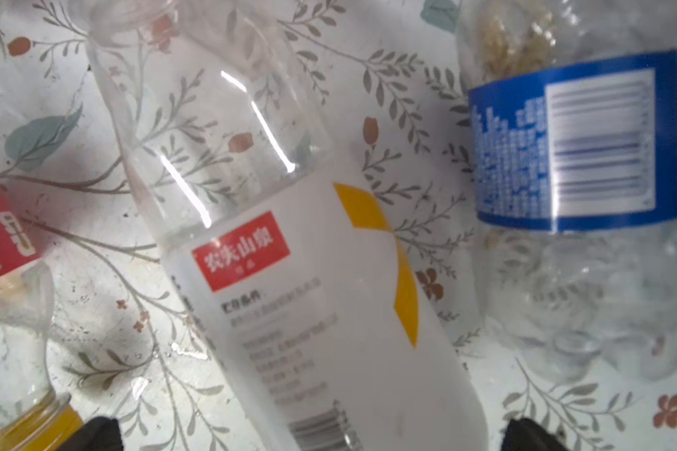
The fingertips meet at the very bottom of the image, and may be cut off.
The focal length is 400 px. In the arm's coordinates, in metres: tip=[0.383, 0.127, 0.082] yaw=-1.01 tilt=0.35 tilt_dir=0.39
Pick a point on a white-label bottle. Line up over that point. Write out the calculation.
White-label bottle: at (319, 295)
Where the gripper would land: (307, 426)
Offset right in the picture ~ 0.003 m
Offset up in the picture ~ 0.031 m
Picture right, in the arm's axes = (cos(yaw), sin(yaw)) = (cos(-1.01), sin(-1.01)) = (0.532, -0.847)
Picture up, in the arm's axes = (-sin(yaw), cos(yaw)) = (0.847, 0.532)
Move = offset right * picture right + offset up * picture up = 0.003 * (0.532, -0.847) + 0.031 * (0.847, 0.532) = (0.028, 0.014) m
New position = tip + move = (0.383, 0.127) + (0.028, 0.014) = (0.411, 0.141) m
Distance to move = sqrt(0.028**2 + 0.014**2) = 0.031 m
Lined up to begin with (within 0.02 m)? 0.031 >= 0.02, so no
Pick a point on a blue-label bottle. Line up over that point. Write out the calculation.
Blue-label bottle: at (580, 146)
Where the gripper would land: (307, 426)
Offset right in the picture ~ 0.072 m
Offset up in the picture ~ 0.064 m
Picture right, in the arm's axes = (cos(yaw), sin(yaw)) = (cos(-1.01), sin(-1.01)) = (0.532, -0.847)
Picture up, in the arm's axes = (-sin(yaw), cos(yaw)) = (0.847, 0.532)
Move = offset right * picture right + offset up * picture up = 0.072 * (0.532, -0.847) + 0.064 * (0.847, 0.532) = (0.093, -0.027) m
New position = tip + move = (0.383, 0.127) + (0.093, -0.027) = (0.476, 0.100) m
Distance to move = sqrt(0.093**2 + (-0.027)**2) = 0.097 m
Lined up to begin with (within 0.02 m)? 0.097 >= 0.02, so no
